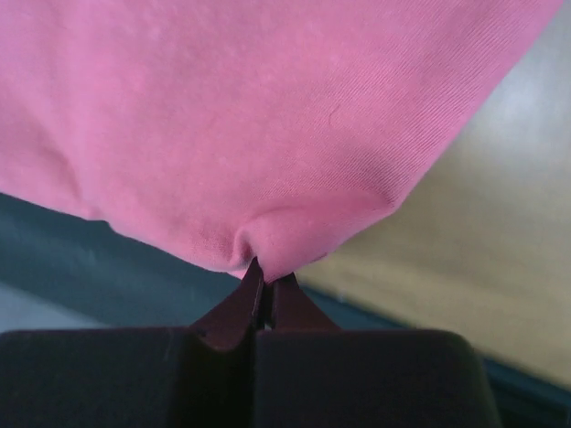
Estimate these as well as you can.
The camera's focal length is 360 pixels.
which is deeper pixel 138,180 or pixel 146,370 Answer: pixel 138,180
What is the distance between the camera and pixel 145,52 in mm? No need to be exact. Number only. Answer: 120
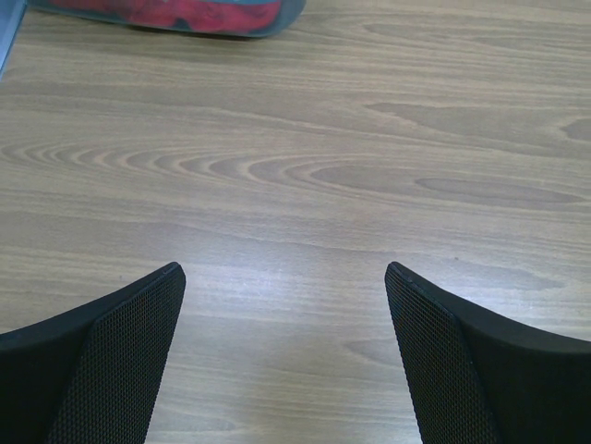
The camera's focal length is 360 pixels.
which is deeper pixel 74,425 or pixel 347,30 Answer: pixel 347,30
What is the distance between the camera and pixel 289,334 in mm? No need to be exact. Number only. Answer: 293
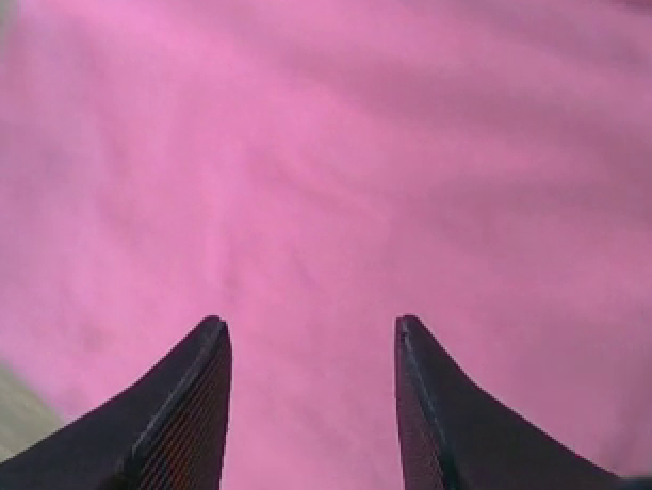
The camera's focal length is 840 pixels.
which is deeper pixel 84,192 or pixel 610,224 Answer: pixel 84,192
What is the distance between the camera and pixel 273,363 in mm? No need to be exact. Number only. Answer: 263
